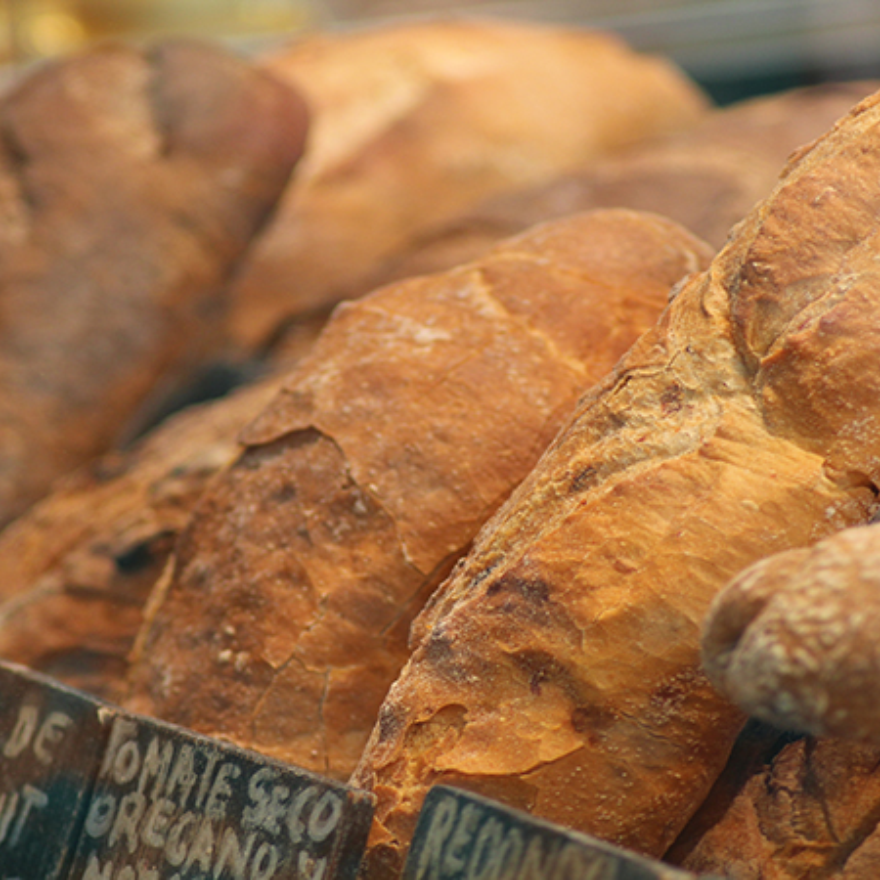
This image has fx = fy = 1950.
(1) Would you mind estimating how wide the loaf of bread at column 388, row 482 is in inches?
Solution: around 3.2 inches
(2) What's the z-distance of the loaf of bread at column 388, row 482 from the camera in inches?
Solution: around 25.6 inches
